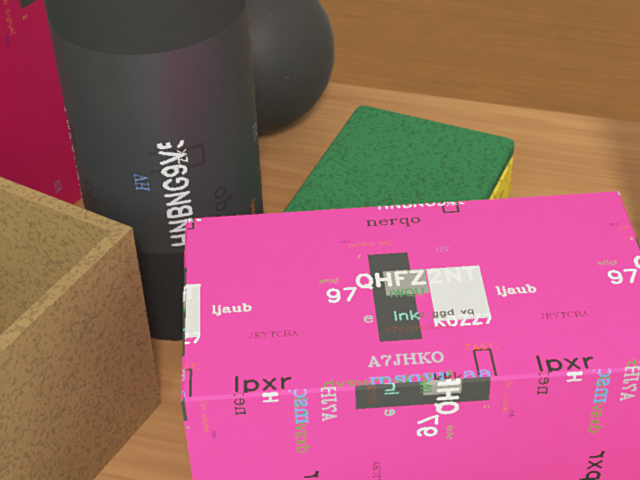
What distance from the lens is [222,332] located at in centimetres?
33.7

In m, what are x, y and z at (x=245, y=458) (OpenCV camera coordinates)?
(-0.020, 0.057, 0.335)

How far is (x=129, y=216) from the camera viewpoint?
402mm

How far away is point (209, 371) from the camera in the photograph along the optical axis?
32.6 cm

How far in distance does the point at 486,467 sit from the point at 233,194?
0.122 metres

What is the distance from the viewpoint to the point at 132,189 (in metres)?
0.394

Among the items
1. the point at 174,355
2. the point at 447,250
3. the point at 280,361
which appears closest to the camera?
the point at 280,361

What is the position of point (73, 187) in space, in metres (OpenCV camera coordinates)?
(-0.094, -0.020, 0.489)

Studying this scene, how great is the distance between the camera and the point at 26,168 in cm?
46.2

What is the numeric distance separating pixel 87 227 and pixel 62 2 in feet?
0.211

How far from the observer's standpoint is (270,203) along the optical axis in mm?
491

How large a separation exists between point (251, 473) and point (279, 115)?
0.192 metres

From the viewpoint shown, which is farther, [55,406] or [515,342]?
[55,406]

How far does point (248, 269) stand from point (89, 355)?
0.054 meters

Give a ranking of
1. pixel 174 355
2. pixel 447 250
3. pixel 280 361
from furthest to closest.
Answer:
pixel 174 355, pixel 447 250, pixel 280 361

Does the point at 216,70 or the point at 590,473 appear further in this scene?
the point at 216,70

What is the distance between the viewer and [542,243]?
1.179 feet

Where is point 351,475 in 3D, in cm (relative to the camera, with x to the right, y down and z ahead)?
(0.8, 6.3, 34.3)

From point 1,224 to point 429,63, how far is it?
1553 mm

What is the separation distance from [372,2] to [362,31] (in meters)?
0.088

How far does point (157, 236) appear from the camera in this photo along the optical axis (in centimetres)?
40.5

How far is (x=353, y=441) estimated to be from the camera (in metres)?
0.334
